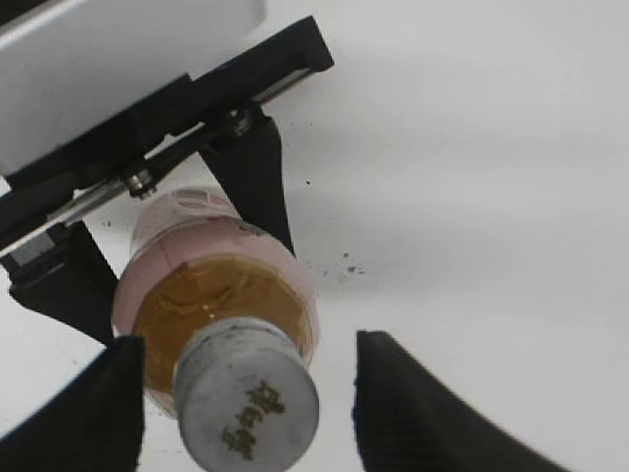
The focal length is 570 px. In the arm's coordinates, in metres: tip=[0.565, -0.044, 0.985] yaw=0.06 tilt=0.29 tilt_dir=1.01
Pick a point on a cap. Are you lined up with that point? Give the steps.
Cap: pixel (247, 403)
Where the gripper would land: (253, 378)
Gap right in the image: about -0.004 m
Gap up in the image: about 0.001 m
Image right, in the arm's axes = (cos(yaw), sin(yaw)) = (cos(0.06), sin(0.06)) = (0.998, 0.060)
Image up, in the arm's axes = (-sin(yaw), cos(yaw)) = (-0.060, 0.998)
Move = gap right * image right + gap up * image up = -0.004 * (0.998, 0.060) + 0.001 * (-0.060, 0.998) = (-0.004, 0.001) m
Goal = tip + move = (0.565, -0.044) + (-0.004, 0.001) = (0.561, -0.043) m
Length of the move = sqrt((-0.004)^2 + 0.001^2) = 0.004 m
Lined up (within 0.02 m)? 0.004 < 0.02, so yes
